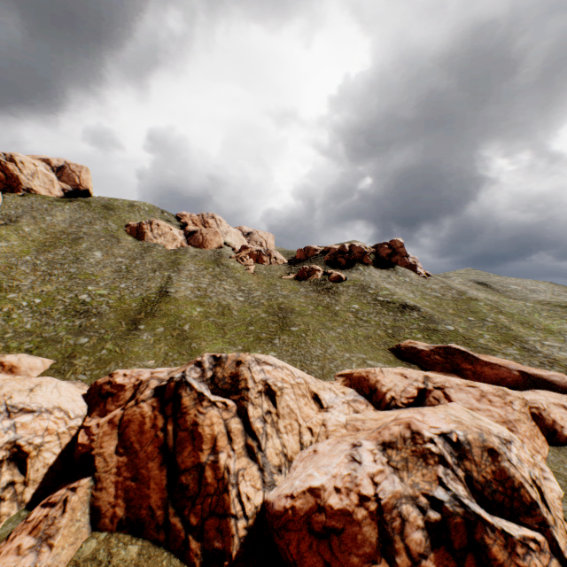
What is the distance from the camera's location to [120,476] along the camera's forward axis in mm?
17359

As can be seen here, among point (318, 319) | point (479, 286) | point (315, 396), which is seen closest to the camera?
point (315, 396)

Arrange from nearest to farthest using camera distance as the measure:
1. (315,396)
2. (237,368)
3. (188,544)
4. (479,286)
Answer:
1. (188,544)
2. (237,368)
3. (315,396)
4. (479,286)

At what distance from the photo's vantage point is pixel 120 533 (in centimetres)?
1574

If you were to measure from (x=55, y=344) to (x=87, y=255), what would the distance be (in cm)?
2940

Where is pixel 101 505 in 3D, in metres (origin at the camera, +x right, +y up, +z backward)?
(-10.62, -12.94, -16.53)

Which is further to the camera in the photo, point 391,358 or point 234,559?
point 391,358

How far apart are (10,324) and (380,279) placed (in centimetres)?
6247

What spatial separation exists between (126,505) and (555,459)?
30288 mm

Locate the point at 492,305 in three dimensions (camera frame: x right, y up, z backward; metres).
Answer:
(37.97, -3.95, -51.59)

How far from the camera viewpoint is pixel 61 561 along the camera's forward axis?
14320 millimetres

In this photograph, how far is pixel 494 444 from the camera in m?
16.5

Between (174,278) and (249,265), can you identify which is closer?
(174,278)

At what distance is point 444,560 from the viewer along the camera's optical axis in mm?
12711

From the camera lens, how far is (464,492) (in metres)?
14.5

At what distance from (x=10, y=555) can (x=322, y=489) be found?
50.6 ft

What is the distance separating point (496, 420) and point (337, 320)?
950 inches

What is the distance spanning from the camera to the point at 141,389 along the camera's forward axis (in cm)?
2142

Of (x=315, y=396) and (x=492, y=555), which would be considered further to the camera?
(x=315, y=396)

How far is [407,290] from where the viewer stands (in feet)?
190

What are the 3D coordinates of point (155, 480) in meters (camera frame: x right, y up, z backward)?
(-7.65, -11.78, -16.94)

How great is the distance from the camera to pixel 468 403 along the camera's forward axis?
24766 millimetres

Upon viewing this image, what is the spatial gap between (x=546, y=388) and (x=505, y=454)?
18.2 meters
